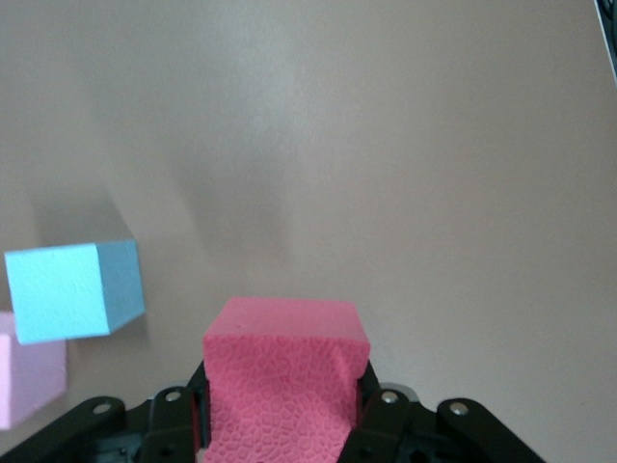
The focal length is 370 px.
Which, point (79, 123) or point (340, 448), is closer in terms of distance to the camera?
point (340, 448)

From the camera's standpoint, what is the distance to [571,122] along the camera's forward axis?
311 millimetres

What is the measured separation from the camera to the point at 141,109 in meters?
0.295

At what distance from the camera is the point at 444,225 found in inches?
12.25

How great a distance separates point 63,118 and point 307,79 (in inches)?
7.71

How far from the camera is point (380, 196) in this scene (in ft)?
1.009

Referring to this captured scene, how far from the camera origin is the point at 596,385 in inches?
12.83

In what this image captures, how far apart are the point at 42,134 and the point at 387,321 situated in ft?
1.037

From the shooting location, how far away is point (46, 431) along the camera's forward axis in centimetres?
9.8

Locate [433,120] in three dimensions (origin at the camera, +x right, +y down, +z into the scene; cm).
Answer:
(10.0, -9.5, 30.5)

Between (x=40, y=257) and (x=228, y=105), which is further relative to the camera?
(x=228, y=105)

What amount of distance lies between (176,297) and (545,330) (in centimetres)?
31.5

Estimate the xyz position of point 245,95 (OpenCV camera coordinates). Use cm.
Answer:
(-5.3, -11.2, 29.8)

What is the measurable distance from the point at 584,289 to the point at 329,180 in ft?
0.788

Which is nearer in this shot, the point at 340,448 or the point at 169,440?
the point at 169,440

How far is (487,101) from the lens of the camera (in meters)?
0.306

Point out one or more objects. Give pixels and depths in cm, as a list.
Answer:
- red block (284,377): 12.7 cm
- light blue block (72,290): 24.2 cm

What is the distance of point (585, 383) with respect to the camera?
32.5 cm
